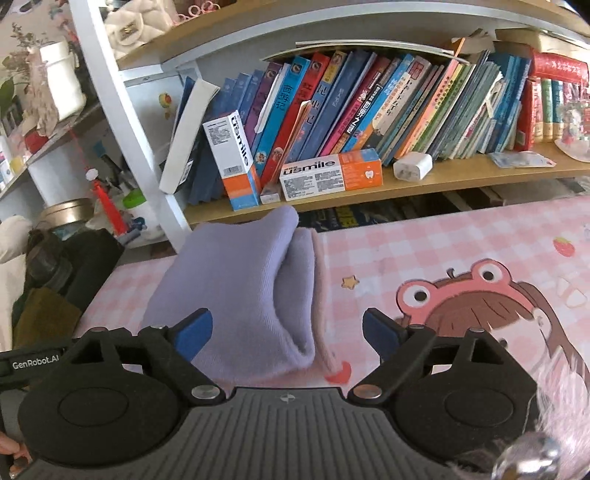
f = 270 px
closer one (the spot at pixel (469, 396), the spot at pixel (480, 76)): The spot at pixel (469, 396)
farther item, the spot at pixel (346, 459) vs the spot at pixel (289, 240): The spot at pixel (289, 240)
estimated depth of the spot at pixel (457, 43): 28.2 centimeters
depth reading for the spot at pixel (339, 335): 25.0 centimeters
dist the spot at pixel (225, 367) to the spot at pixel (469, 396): 18.2 centimeters
